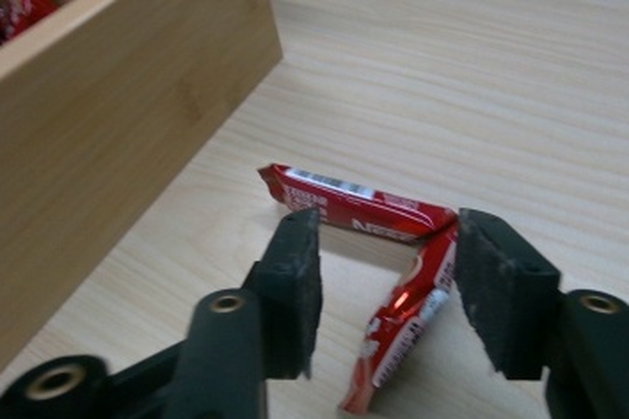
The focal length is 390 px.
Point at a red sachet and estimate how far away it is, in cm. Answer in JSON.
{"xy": [370, 210], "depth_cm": 14.1}
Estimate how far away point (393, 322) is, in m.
0.119
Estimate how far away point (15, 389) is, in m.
0.052
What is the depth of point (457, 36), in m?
0.227
